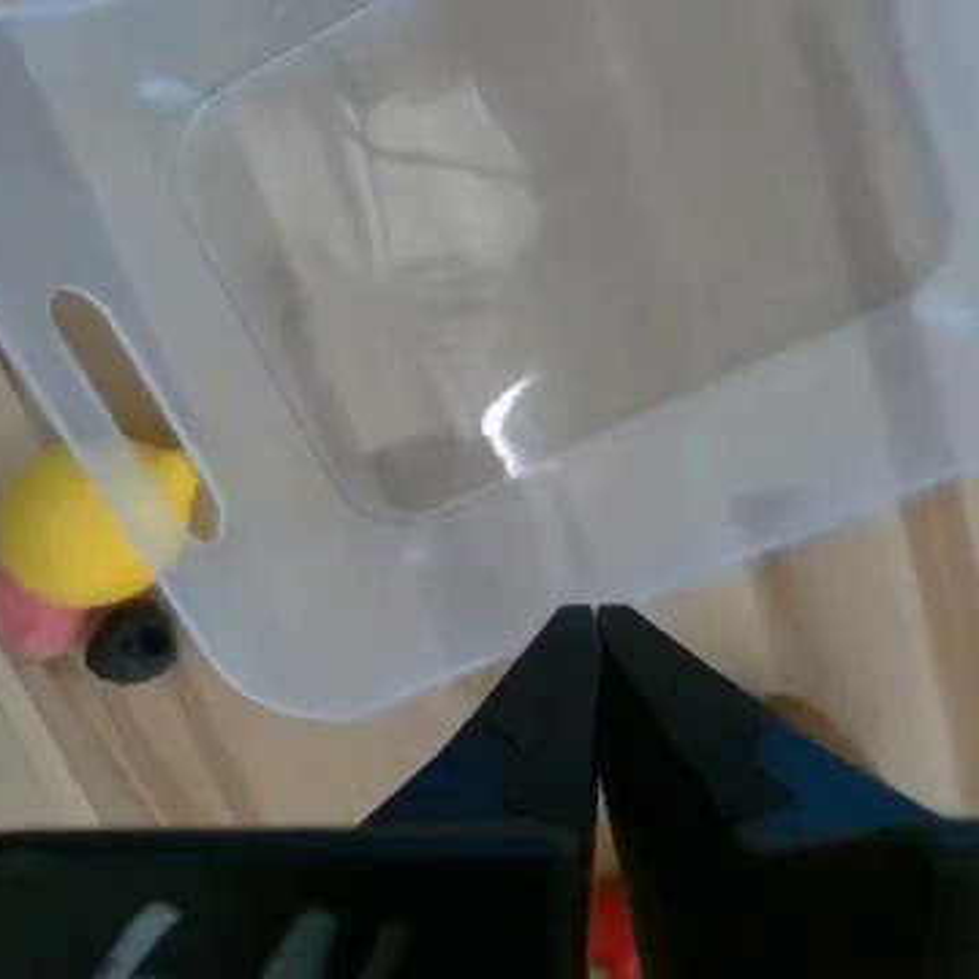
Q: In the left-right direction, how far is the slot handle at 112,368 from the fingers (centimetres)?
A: 12.3 cm left
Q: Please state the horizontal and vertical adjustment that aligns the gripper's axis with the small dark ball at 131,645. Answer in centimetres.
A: 12.0 cm left, then 7.2 cm down
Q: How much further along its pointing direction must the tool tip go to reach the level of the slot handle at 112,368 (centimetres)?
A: 14.1 cm
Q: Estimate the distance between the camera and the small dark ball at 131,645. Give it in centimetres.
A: 24.8 cm
